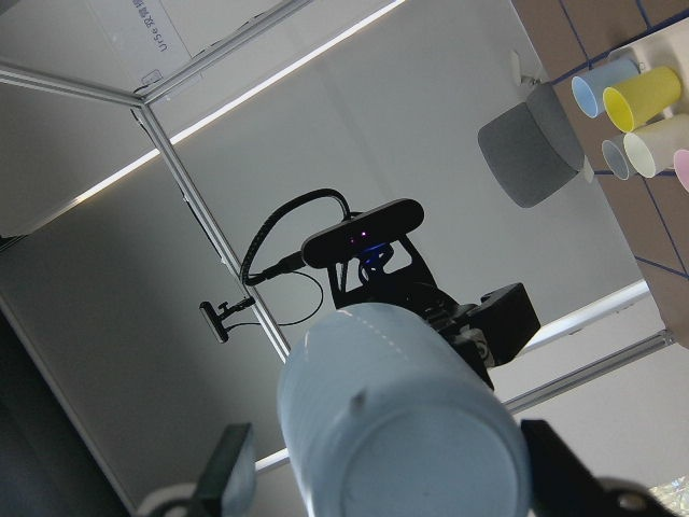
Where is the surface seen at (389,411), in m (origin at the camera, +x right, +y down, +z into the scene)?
(0.011, 0.038, 0.125)

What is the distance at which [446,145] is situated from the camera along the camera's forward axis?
2388 millimetres

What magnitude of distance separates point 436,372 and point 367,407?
21 millimetres

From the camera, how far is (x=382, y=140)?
7.975 ft

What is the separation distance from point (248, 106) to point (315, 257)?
91.61 inches

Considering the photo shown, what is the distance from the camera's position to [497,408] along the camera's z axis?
12.9 cm

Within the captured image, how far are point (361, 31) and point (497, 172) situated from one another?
0.93m

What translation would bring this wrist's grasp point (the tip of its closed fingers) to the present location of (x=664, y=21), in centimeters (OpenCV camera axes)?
(42.8, -38.6, 52.6)

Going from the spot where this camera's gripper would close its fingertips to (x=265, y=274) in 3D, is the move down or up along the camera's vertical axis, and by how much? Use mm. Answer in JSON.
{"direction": "up", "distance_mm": 45}

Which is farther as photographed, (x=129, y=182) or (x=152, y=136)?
(x=129, y=182)

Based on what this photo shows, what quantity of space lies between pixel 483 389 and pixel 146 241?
2723 millimetres

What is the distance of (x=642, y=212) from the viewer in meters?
1.07

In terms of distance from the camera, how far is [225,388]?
2.71m

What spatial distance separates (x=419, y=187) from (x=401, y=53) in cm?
63.3

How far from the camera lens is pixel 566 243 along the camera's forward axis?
93.45 inches

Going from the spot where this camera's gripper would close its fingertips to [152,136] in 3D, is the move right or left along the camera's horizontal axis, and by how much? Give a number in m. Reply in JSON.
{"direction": "left", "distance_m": 0.525}

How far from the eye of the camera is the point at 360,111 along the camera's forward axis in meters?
2.42

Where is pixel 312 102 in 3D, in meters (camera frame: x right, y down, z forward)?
(-0.166, -0.761, 2.449)

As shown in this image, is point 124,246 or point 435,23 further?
point 124,246

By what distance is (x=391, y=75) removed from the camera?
7.791 ft

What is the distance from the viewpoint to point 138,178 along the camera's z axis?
2571mm

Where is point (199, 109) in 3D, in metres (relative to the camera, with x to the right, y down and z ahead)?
(-0.744, -0.755, 2.534)

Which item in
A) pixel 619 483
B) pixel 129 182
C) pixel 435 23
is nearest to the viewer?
pixel 619 483

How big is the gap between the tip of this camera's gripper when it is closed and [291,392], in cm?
3.4

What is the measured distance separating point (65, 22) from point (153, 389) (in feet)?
6.49

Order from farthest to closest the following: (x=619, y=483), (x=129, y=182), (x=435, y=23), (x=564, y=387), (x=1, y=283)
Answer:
(x=1, y=283)
(x=129, y=182)
(x=435, y=23)
(x=564, y=387)
(x=619, y=483)

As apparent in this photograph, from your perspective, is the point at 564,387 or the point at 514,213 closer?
the point at 564,387
